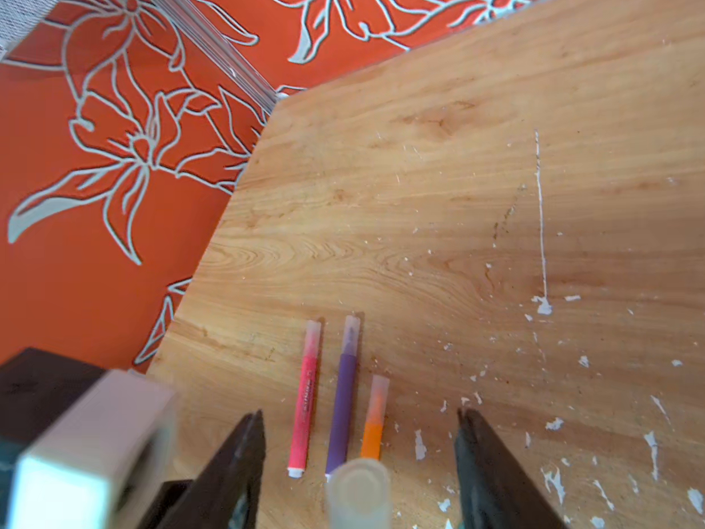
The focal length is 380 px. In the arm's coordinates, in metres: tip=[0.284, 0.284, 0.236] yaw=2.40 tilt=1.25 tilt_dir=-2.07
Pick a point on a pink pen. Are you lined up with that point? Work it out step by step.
Pink pen: pixel (307, 388)
Going straight down, the gripper lands at: (584, 514)
Offset right in the image ≈ -0.218 m
Offset up in the image ≈ 0.104 m
Image right, in the arm's axes = (cos(yaw), sin(yaw)) = (cos(2.40), sin(2.40)) = (-0.737, 0.675)
Image up, in the arm's axes = (-sin(yaw), cos(yaw)) = (-0.675, -0.737)
Move = offset right × image right + offset up × image up = -0.218 × (-0.737, 0.675) + 0.104 × (-0.675, -0.737) = (0.090, -0.224) m
Target = tip + move = (0.284, 0.284) + (0.090, -0.224) = (0.374, 0.060) m
Distance to move = √(0.090² + (-0.224)²) = 0.241 m
Lined up (within 0.02 m)? 0.241 ≥ 0.02, so no
